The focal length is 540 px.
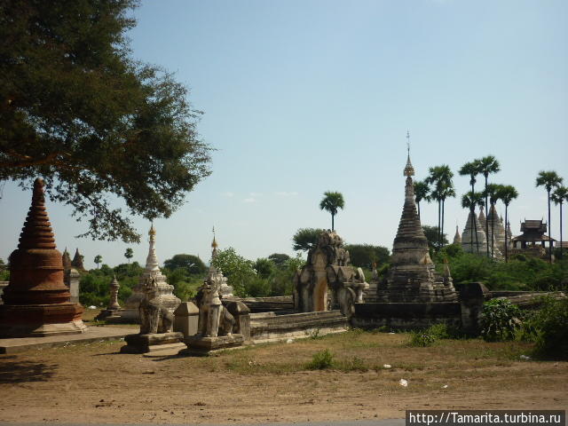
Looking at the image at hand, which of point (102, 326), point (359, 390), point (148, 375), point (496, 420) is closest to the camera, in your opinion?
point (496, 420)

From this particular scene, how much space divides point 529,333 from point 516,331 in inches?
26.5

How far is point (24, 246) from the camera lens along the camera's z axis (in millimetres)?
18969

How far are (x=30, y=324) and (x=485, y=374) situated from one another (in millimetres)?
14435

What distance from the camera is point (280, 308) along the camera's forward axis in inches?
931

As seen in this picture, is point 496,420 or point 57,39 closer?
point 496,420

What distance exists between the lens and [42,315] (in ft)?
58.6

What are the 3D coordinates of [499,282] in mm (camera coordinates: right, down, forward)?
(15090, 4885, 37531)

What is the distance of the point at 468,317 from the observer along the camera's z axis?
57.2 ft

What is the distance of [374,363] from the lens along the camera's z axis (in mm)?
11469

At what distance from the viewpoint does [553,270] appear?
38.9m

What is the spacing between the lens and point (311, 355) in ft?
43.4

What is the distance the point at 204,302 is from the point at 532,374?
7.74 metres

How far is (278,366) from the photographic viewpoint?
37.8ft

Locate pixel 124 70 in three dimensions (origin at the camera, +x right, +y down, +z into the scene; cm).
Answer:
(-384, -343, 1291)

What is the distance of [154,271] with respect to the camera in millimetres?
28516

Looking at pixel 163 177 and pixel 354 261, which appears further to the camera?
pixel 354 261

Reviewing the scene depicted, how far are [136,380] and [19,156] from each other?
560cm

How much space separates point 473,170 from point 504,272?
19.8m

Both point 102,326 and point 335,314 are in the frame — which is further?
point 102,326

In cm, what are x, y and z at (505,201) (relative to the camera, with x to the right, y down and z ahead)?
(2521, -126, 6094)

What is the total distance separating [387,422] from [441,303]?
12.7 metres

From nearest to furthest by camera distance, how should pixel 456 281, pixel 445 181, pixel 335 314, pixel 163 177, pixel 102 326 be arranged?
pixel 163 177 → pixel 335 314 → pixel 102 326 → pixel 456 281 → pixel 445 181
